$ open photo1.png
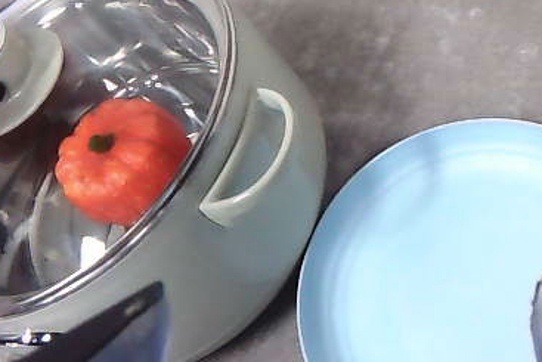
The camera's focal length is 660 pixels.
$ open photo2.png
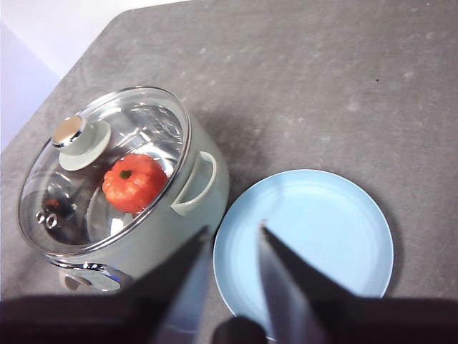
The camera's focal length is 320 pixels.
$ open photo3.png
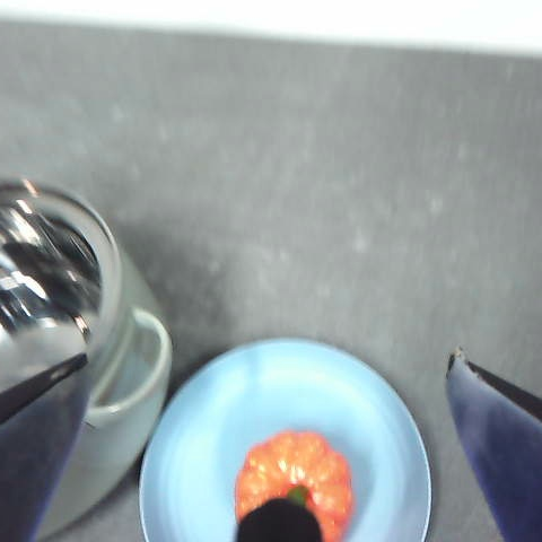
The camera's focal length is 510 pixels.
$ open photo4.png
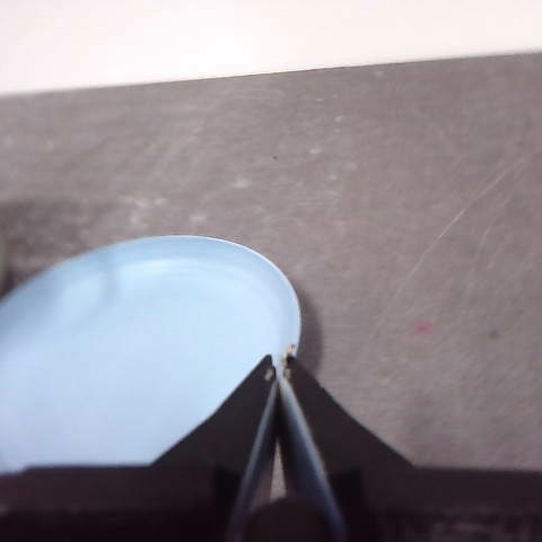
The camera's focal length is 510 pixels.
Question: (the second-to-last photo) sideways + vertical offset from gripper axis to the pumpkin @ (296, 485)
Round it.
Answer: I'd say 2 cm to the right and 17 cm down.

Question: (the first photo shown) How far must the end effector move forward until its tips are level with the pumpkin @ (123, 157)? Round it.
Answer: 25 cm in the pointing direction.

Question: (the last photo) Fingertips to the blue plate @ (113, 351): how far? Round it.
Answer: 20 cm from the fingertips.

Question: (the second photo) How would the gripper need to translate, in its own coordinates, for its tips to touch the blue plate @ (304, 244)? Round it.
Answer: I'd say 8 cm to the right, 15 cm down and 21 cm forward.

